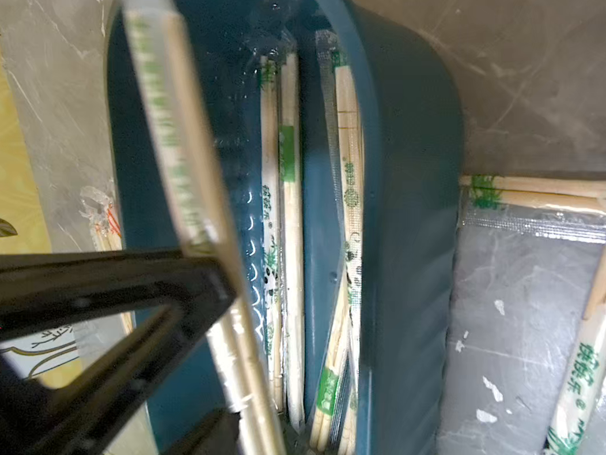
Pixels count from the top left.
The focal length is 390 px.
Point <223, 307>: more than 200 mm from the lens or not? No
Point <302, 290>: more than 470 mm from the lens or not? No
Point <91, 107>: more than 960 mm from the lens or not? No
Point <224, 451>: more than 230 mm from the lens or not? No
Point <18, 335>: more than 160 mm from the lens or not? No
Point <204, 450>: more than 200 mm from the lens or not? No
